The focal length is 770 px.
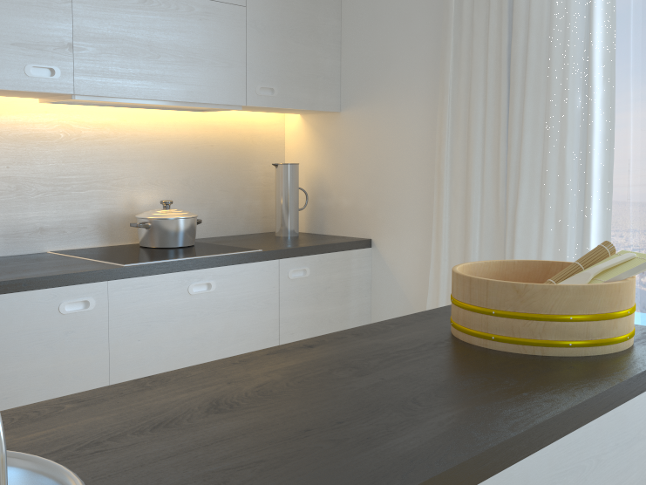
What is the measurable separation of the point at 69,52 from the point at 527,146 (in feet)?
5.61

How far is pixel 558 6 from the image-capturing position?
111 inches

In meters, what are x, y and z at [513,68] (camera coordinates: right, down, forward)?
(0.73, -0.67, 2.95)

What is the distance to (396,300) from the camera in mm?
3562

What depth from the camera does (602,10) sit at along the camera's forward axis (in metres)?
2.76

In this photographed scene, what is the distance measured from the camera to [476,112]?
10.1ft

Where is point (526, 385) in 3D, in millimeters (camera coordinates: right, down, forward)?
(338, 237, 1296)

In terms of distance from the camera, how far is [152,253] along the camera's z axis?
302cm

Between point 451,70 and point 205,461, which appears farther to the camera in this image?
point 451,70

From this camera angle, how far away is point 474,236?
3126mm

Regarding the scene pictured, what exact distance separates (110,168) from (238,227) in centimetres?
77

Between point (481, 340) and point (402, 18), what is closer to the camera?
point (481, 340)

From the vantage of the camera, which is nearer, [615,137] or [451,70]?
[615,137]

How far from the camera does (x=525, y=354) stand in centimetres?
150

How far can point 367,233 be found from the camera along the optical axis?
3650mm

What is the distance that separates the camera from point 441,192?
3246 millimetres

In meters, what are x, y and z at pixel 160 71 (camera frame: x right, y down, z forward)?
(-0.62, -0.66, 2.94)

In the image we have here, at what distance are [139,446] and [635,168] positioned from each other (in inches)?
93.4

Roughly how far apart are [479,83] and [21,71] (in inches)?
67.9

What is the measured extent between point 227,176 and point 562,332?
8.12 ft

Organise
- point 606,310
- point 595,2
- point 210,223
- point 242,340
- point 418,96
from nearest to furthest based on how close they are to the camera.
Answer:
1. point 606,310
2. point 595,2
3. point 242,340
4. point 418,96
5. point 210,223

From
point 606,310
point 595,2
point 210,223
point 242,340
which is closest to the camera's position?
point 606,310

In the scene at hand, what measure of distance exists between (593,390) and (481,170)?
1.93 m
